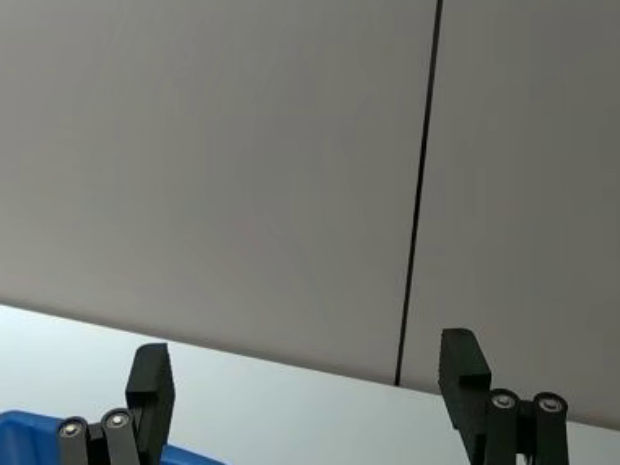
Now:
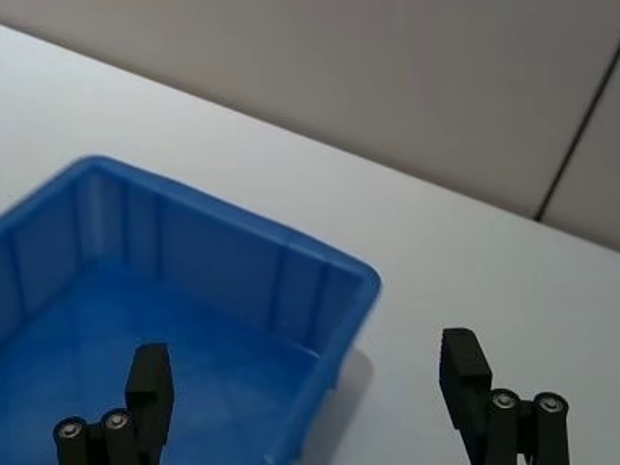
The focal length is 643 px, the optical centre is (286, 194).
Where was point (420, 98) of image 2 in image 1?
[279, 302]
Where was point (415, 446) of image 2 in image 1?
out of view
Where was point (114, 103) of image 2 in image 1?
[32, 347]
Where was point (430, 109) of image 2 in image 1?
[288, 310]
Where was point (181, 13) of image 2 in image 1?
[80, 263]
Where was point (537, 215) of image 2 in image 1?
[395, 380]
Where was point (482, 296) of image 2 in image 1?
[345, 464]
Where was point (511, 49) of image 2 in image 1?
[334, 257]
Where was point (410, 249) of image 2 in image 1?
[285, 433]
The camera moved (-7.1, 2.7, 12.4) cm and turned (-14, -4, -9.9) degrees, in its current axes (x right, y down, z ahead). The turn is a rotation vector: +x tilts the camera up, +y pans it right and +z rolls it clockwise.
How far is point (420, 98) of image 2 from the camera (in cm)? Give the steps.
In image 1: (279, 302)
Lens distortion: small
Corrected for the turn = (279, 302) rotated by (14, 4, 9.9) degrees = (319, 146)
Parallax in x = 319 - 420 = -101 px
Pixels from centre = 319 - 286 = 33 px
Depth = (focal length × move right - pixels from centre × move ahead) / parallax = (643 × (-7.1) - 33 × 12.4) / (-101) = (-4565.3 - 409.2) / (-101) = -4974.5 / (-101) = 49.3 cm
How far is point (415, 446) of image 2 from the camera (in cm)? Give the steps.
In image 1: out of view, so can't triangulate
Estimated depth ≈ 32.4 cm
